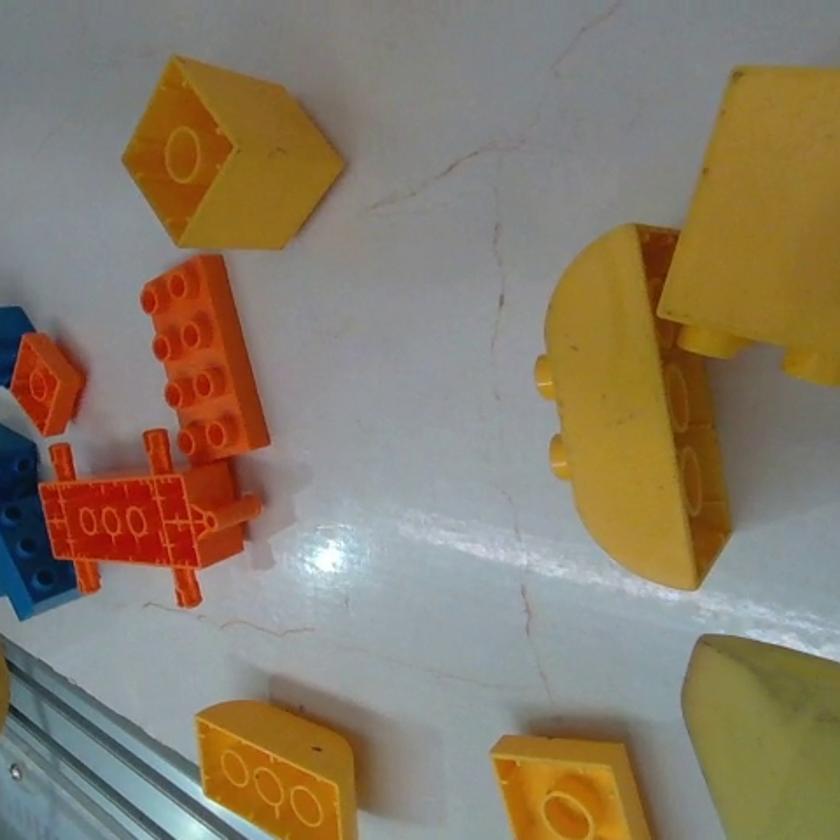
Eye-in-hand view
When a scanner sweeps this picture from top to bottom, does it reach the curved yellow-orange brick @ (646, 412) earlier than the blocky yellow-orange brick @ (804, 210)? No.
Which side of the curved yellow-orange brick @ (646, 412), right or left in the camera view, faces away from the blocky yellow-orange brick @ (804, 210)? Left.
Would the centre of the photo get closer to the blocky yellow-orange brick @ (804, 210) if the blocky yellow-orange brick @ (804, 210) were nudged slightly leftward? Yes.
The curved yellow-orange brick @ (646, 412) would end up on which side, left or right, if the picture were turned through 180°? Left.
